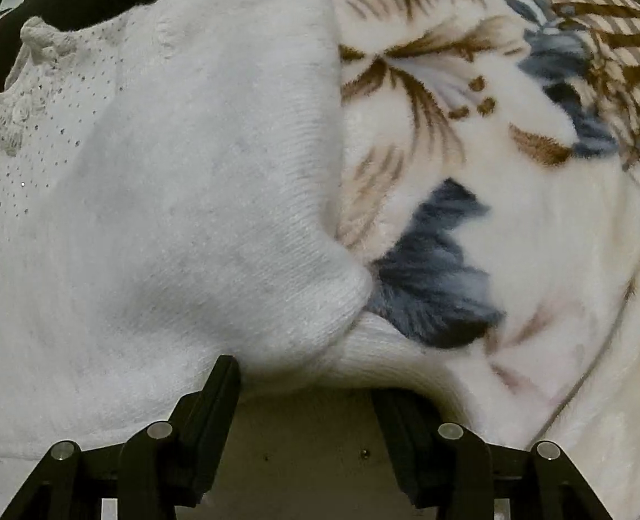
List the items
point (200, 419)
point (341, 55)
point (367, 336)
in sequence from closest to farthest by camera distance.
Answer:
point (200, 419) → point (367, 336) → point (341, 55)

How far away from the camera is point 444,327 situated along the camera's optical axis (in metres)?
0.114

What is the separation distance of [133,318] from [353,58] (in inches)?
6.13

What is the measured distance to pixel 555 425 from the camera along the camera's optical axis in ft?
0.307

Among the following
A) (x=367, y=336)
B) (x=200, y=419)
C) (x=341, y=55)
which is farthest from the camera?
(x=341, y=55)

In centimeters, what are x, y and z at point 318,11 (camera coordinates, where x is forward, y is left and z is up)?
(13.7, 0.0, 12.4)

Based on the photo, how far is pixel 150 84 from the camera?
0.147 meters

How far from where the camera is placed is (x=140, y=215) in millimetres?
132

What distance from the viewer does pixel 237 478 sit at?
0.114 meters

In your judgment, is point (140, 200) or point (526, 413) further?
point (140, 200)

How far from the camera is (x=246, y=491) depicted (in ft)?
0.367

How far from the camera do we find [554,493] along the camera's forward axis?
4.9 cm

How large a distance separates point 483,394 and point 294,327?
70 millimetres

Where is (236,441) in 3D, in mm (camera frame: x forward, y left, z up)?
(118, 33, -71)

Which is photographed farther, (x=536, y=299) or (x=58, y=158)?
(x=58, y=158)

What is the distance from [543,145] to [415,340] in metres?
0.103

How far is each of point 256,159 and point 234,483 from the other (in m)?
0.128

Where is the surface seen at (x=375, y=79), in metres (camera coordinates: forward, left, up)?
(0.143, -0.026, 0.085)

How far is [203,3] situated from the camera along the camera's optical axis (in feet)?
0.481

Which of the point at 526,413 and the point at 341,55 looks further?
the point at 341,55

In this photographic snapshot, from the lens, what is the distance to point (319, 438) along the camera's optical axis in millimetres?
114

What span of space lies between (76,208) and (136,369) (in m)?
0.100

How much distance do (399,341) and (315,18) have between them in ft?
0.488
